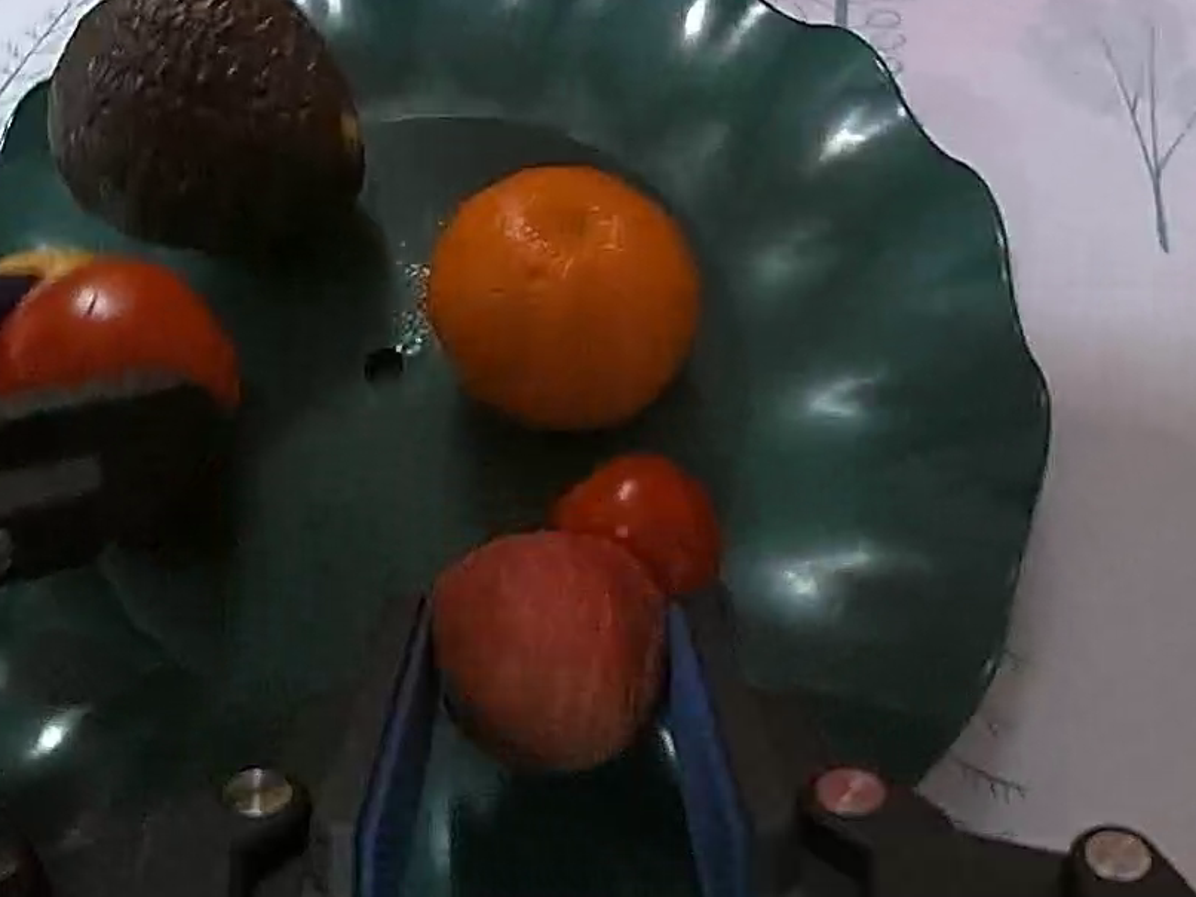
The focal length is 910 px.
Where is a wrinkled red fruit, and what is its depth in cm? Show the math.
Location: (548, 631)
Opposite edges: (549, 532), (549, 770)
Size in pixels = 770 − 532 = 238 px
Physical size ≈ 3.2 cm
Depth = focal length × physical size / size in pixels = 910 × 3.2 / 238 = 12.2 cm
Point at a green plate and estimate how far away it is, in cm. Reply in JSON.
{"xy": [861, 397], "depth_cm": 15.8}
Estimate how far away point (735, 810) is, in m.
0.077
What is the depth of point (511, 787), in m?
0.133
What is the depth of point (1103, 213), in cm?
19.0
